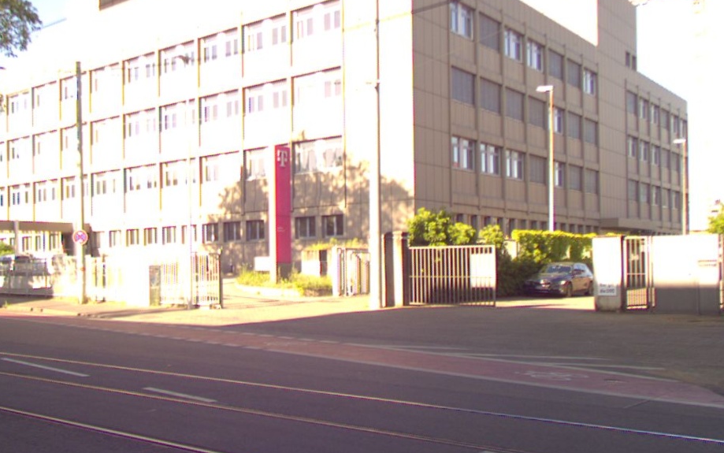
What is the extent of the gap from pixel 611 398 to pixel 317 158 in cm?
4701

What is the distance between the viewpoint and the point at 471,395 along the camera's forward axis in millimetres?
9244

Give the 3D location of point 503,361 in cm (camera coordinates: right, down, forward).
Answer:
(225, 213, 1324)

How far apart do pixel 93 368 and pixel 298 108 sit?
46.2 m

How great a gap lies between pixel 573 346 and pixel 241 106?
155 feet

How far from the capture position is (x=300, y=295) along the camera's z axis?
32.8m

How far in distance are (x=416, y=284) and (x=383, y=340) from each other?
10.3 metres

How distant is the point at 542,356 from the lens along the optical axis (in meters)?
14.1

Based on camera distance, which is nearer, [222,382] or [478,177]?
[222,382]

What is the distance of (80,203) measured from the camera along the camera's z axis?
70071 millimetres

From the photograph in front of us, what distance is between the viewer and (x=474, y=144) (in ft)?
193

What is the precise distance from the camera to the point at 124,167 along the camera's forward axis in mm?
66517

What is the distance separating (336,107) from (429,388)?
45940 mm

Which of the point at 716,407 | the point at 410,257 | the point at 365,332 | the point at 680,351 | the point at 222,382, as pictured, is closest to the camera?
the point at 716,407

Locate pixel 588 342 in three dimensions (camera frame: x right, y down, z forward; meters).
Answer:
(4.31, 2.20, 16.07)

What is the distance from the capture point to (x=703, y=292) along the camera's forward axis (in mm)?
21553

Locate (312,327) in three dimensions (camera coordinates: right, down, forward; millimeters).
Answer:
(-1333, 2558, 20530)

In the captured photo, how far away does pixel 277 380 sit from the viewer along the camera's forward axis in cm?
1028

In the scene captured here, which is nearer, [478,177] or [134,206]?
[478,177]

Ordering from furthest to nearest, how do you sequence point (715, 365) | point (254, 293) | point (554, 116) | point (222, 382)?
1. point (554, 116)
2. point (254, 293)
3. point (715, 365)
4. point (222, 382)

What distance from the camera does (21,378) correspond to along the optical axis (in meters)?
10.2

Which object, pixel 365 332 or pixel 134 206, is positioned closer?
pixel 365 332

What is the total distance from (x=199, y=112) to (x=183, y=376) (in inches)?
2096
